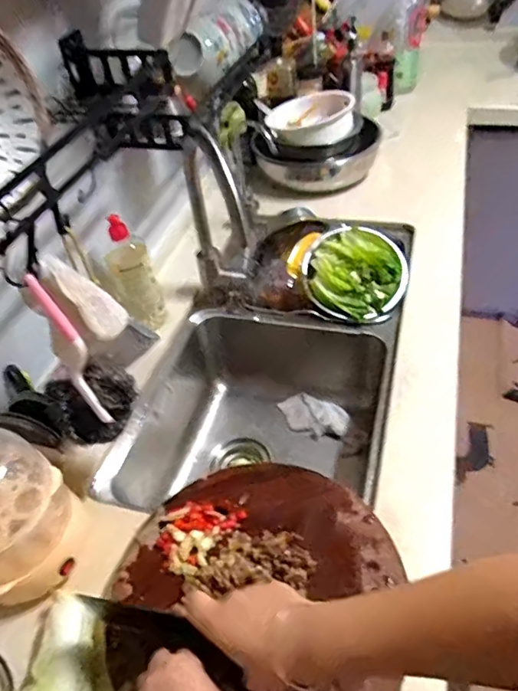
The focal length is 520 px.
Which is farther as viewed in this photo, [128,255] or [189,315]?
[189,315]

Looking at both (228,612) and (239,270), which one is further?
(239,270)

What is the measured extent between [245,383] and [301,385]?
0.118m

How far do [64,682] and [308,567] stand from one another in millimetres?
267

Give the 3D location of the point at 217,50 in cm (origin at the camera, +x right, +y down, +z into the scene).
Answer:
(-7.4, -52.1, 91.3)

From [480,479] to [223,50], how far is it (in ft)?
4.286

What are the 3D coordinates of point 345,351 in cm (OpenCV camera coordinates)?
(15.6, 1.0, 93.9)

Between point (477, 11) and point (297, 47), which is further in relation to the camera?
point (477, 11)

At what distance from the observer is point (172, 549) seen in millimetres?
589

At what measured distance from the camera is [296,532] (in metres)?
0.588

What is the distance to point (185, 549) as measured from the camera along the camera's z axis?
1.930ft

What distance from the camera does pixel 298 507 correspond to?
2.011 ft

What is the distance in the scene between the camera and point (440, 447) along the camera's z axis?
0.731 m

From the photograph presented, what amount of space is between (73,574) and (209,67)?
32.23 inches

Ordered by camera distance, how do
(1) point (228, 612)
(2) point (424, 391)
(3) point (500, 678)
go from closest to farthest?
(3) point (500, 678)
(1) point (228, 612)
(2) point (424, 391)

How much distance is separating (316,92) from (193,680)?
1215 millimetres

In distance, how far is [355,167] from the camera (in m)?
1.214

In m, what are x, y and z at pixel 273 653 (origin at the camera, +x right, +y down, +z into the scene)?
(0.012, 0.237, 0.399)

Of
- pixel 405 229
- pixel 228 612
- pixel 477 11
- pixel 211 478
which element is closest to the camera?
pixel 228 612

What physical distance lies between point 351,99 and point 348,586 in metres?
1.057

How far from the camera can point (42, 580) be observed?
59.2 centimetres

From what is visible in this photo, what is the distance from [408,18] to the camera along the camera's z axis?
148.6cm

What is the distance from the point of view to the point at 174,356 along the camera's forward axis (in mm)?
938
